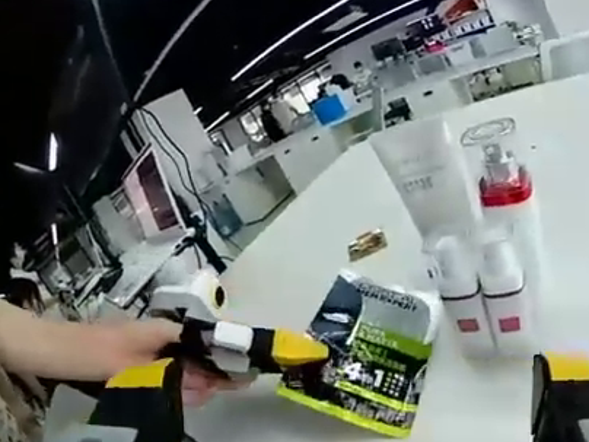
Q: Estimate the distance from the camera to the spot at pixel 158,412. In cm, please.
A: Roughly 7.1cm.
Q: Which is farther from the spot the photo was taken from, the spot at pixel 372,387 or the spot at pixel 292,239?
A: The spot at pixel 292,239.
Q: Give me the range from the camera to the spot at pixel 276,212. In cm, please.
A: Roughly 390.2cm.
